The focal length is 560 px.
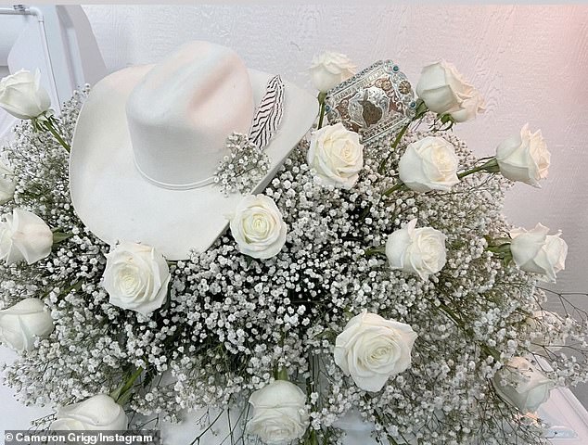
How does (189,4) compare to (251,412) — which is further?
(189,4)

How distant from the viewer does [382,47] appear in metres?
1.50

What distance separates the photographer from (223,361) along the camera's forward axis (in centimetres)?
76

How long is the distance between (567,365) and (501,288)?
5.2 inches

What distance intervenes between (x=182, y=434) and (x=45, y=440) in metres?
0.17

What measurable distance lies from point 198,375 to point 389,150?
43 centimetres

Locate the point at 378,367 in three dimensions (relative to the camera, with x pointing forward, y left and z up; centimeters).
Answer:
(63, -10, -16)

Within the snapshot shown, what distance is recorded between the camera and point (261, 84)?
935mm

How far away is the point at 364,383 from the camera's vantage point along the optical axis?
65 cm

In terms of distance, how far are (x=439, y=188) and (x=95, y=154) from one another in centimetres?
54

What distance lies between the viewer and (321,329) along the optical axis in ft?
2.41

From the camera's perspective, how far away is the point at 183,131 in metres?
0.77

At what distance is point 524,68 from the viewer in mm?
1529

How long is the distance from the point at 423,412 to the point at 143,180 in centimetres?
53

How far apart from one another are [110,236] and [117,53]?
2.90 feet

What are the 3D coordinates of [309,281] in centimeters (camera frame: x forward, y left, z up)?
(76, -2, -8)

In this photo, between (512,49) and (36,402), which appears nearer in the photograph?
(36,402)

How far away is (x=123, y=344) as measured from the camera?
77 centimetres

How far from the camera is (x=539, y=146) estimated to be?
762 millimetres

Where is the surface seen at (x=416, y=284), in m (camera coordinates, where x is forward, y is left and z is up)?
(0.75, -0.17, -0.08)

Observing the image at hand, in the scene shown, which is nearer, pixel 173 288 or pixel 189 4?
pixel 173 288
